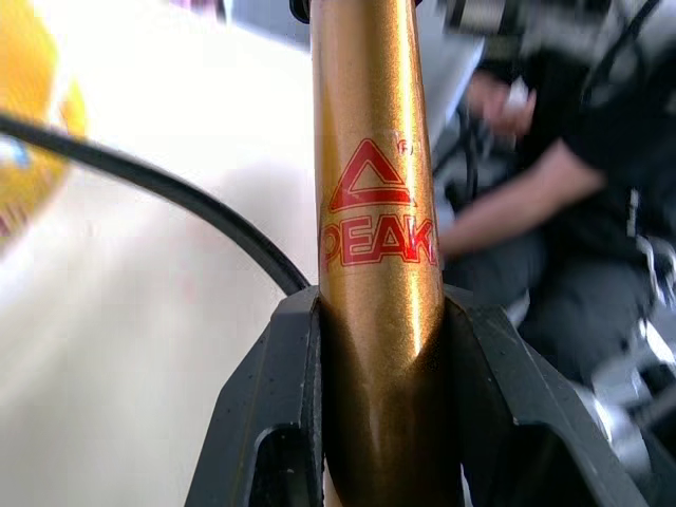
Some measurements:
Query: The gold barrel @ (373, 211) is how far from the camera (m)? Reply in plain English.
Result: The distance between the lens and the gold barrel @ (373, 211) is 0.079 meters.
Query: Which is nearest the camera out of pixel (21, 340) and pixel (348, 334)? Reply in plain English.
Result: In this photo, of pixel (21, 340) and pixel (348, 334), the one closer to the camera is pixel (348, 334).
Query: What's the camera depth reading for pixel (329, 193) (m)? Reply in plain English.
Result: Pixel (329, 193) appears at a camera distance of 0.084 meters.
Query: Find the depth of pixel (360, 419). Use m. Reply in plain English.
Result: Measured from the camera, pixel (360, 419) is 0.071 meters away.
